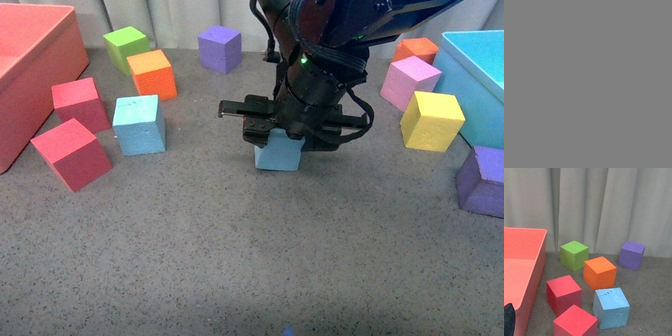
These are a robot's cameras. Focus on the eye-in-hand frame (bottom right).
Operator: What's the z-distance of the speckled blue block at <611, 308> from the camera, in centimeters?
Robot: About 41.3 cm
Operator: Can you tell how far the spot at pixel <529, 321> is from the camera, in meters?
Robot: About 0.442 m
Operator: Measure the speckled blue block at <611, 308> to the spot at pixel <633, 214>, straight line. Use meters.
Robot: About 0.369 m
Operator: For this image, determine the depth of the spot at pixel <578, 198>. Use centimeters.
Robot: About 63.9 cm
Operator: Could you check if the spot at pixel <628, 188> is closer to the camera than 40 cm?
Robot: Nope
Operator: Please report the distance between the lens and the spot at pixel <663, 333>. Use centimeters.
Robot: About 44.0 cm
